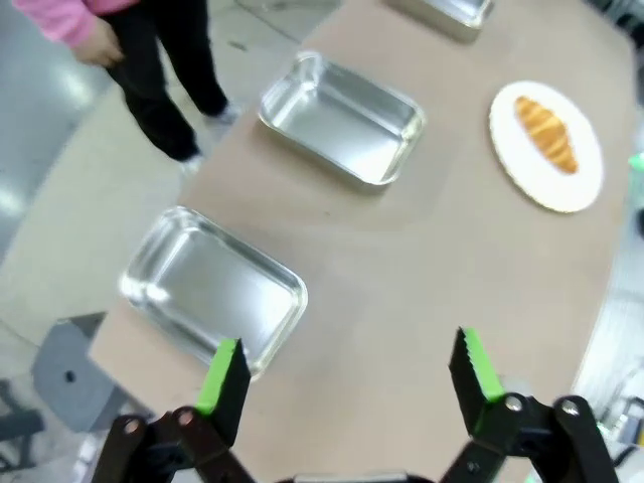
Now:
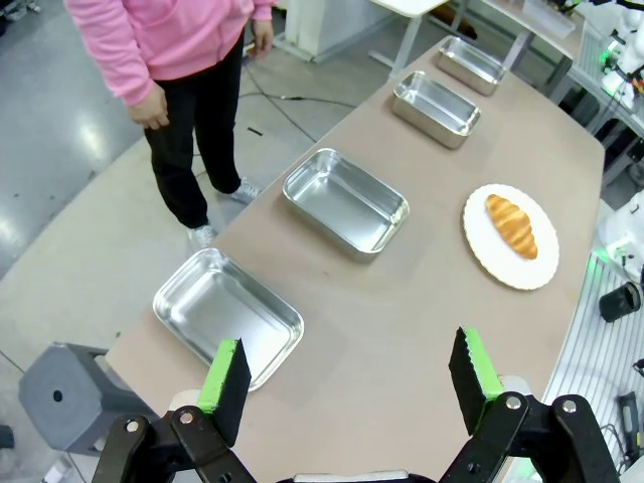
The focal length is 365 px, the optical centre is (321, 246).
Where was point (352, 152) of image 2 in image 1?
[344, 54]
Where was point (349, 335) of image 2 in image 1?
[365, 288]
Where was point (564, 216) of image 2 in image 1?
[600, 120]
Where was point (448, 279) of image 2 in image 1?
[478, 203]
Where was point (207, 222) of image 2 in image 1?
[198, 152]
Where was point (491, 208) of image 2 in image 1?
[522, 113]
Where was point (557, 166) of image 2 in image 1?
[586, 61]
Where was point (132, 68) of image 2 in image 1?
[63, 9]
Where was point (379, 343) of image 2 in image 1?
[402, 293]
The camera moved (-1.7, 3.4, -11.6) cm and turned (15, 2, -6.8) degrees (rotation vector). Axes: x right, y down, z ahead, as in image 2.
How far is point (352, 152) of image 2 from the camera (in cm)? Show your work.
Match in image 1: (344, 54)
Lens distortion: too large to triangulate
Estimated depth ≈ 67.0 cm
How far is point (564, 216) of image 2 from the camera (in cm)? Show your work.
Match in image 1: (600, 120)
Lens distortion: too large to triangulate
Estimated depth ≈ 68.7 cm
